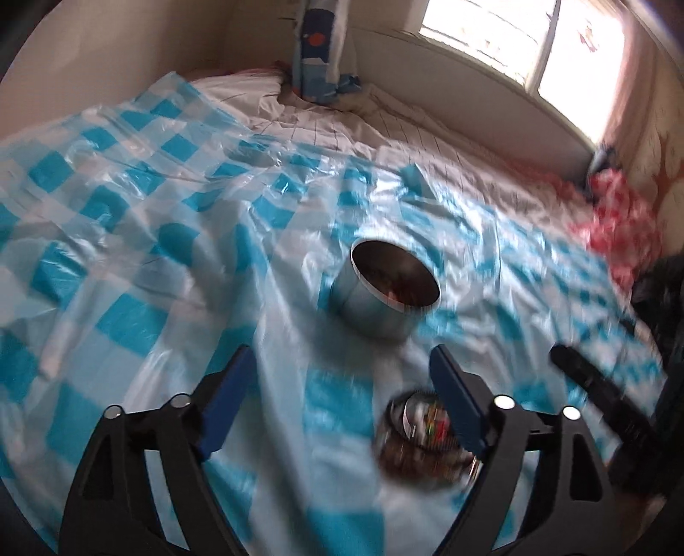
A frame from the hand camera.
[request] Work out how far the blue-and-white pillow @ (319, 56) is from the camera's viewpoint. Report lengths in centimeters. No need to be exact. Leave out the unit.
[reply] 65
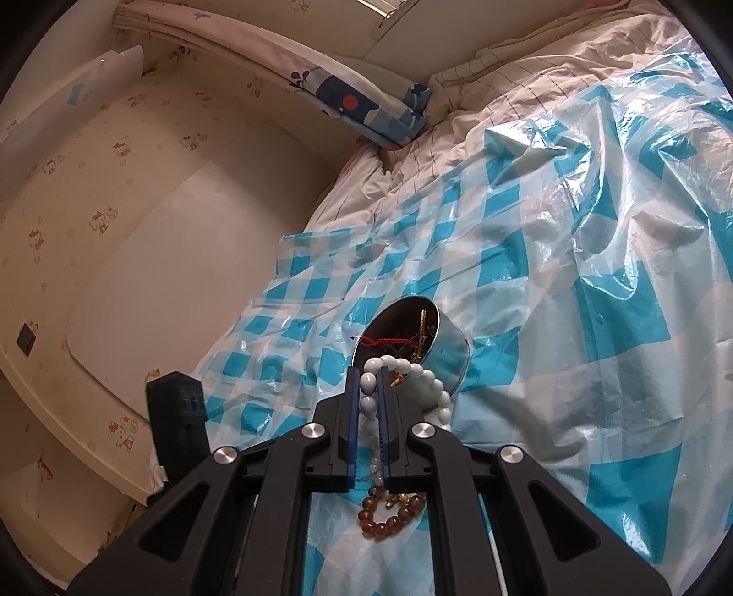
[request] Work out how far the rumpled white quilt @ (481, 92) is from the camera's viewpoint. Report lengths in centimeters. No need to be exact. Leave out the unit.
[reply] 59
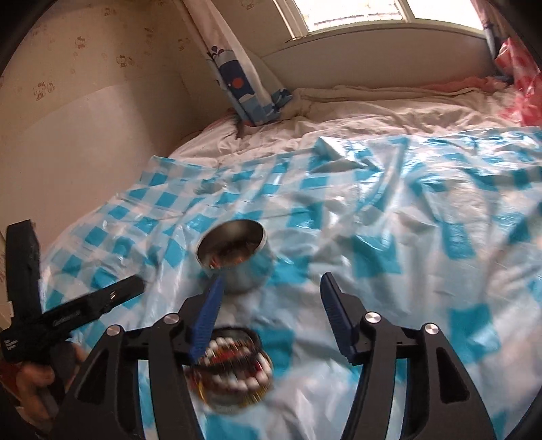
[request] Work out how far the striped white quilt @ (373, 112) is from the camera's viewpoint. Report lengths in centimeters. No need to be exact. Leave out the unit.
[reply] 60
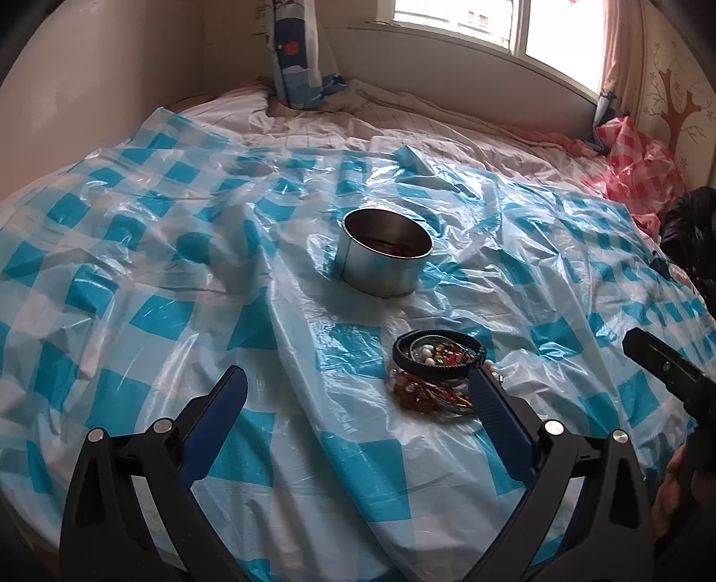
[request] Work out how far the blue-and-white checked plastic sheet @ (179, 277) is from the camera's viewpoint. Report lengths in centimeters. No need to be exact. Leave out the unit.
[reply] 26
